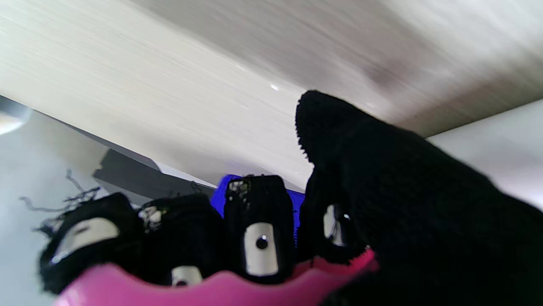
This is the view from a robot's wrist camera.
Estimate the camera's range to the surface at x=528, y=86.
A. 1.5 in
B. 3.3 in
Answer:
B
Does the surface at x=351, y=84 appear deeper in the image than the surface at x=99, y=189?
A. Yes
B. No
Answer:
B
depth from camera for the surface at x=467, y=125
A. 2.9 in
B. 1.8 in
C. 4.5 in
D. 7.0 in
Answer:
C
